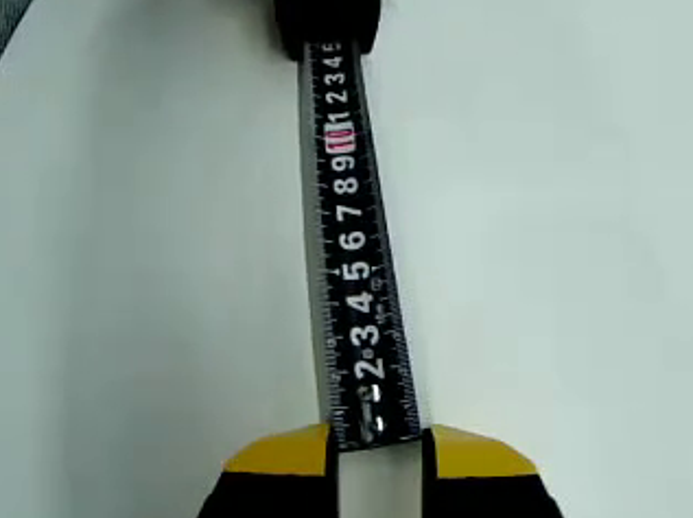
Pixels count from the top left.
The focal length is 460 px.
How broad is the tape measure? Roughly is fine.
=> 0.02 metres
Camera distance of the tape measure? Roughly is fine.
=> 0.13 metres
